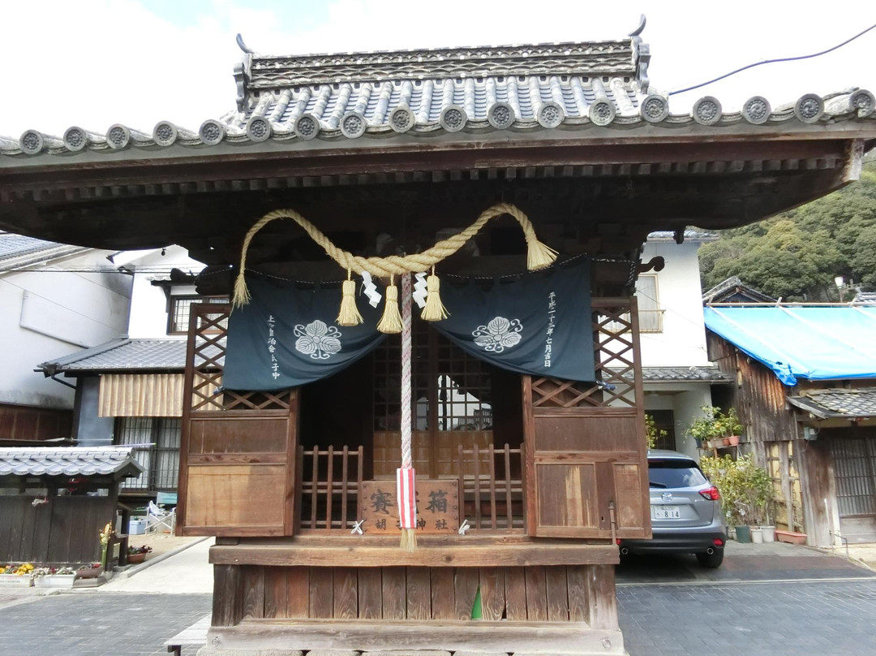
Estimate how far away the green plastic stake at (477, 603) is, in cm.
534.8
